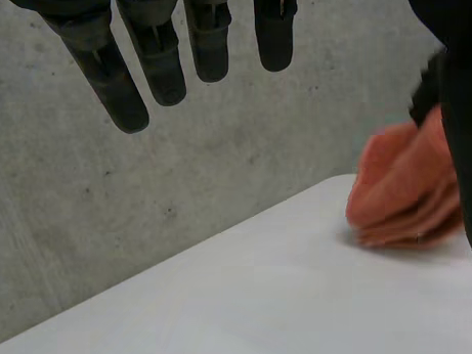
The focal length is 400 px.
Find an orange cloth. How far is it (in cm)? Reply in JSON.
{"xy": [403, 201], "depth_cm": 48.5}
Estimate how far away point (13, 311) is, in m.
0.54
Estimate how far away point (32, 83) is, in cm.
53.2
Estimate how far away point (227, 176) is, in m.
0.76
